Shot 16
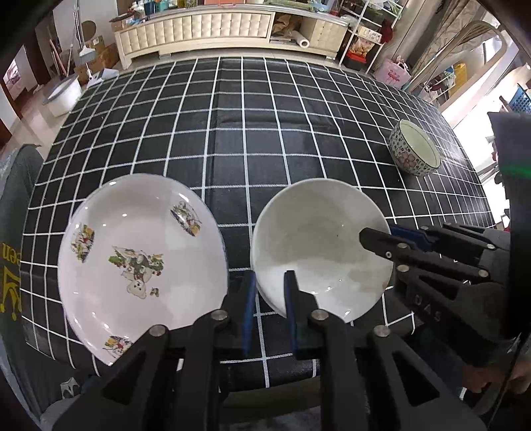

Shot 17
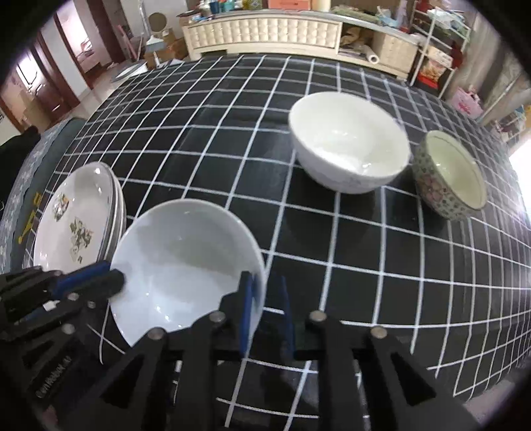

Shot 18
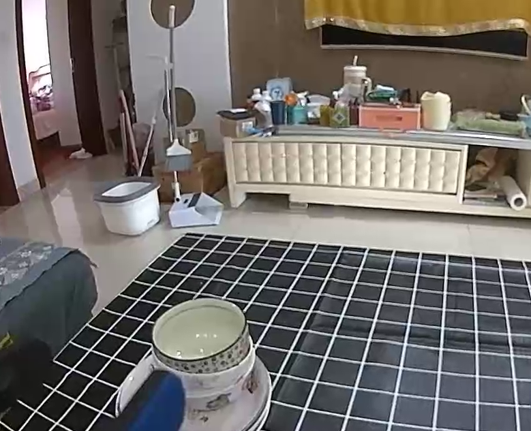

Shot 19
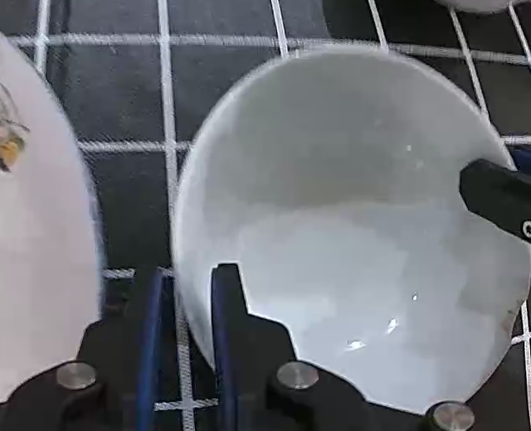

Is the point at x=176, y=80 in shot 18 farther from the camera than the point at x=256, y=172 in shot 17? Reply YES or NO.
YES
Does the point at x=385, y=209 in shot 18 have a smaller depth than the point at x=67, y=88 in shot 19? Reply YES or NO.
NO
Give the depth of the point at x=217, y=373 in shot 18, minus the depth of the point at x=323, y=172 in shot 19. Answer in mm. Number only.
209
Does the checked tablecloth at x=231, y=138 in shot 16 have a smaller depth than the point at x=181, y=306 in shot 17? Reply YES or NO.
NO
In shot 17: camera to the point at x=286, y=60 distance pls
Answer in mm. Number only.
307
